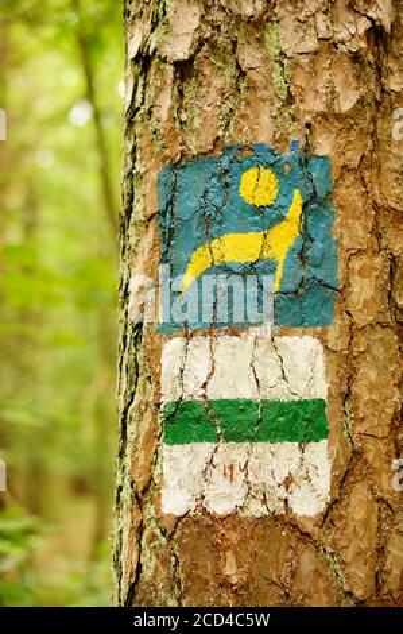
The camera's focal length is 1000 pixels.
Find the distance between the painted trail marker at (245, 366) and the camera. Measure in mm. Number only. 589
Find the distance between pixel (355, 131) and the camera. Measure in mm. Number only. 596
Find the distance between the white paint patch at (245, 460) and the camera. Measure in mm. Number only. 585
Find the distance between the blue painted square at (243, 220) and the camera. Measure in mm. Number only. 594
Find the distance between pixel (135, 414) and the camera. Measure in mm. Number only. 613
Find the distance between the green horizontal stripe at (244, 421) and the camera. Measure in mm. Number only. 586
